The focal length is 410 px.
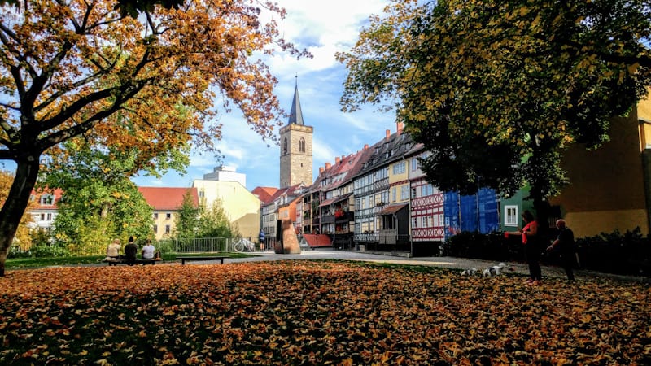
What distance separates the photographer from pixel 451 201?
36.3 m

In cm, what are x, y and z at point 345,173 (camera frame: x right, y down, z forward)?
(314, -147, 6525)

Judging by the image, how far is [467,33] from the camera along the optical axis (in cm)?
912

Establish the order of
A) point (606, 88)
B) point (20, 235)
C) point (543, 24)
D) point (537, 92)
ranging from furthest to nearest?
point (20, 235), point (606, 88), point (537, 92), point (543, 24)

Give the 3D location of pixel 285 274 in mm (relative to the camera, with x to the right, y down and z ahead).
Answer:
(-1271, 2888, 13078)

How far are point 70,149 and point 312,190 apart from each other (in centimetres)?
5521

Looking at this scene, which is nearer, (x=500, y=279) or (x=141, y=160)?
(x=500, y=279)

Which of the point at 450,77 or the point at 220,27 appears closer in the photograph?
the point at 450,77

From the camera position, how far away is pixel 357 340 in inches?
250

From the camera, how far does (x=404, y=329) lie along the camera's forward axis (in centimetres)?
681

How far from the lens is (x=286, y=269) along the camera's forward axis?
14.8 m

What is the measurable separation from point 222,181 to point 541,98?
233 feet

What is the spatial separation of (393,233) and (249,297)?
111 ft

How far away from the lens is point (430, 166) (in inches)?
913

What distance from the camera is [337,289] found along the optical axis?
10336 millimetres

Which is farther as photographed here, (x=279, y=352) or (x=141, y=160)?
(x=141, y=160)

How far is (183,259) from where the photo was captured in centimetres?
1969

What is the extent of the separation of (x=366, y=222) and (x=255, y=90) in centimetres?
4117

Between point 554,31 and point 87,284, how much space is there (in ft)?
43.8

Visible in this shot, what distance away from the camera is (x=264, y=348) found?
6.06 meters

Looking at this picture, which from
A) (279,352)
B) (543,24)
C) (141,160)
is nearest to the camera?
(279,352)

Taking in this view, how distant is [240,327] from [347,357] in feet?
7.38

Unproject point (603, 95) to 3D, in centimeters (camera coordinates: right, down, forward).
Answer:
(918, -289, 1370)
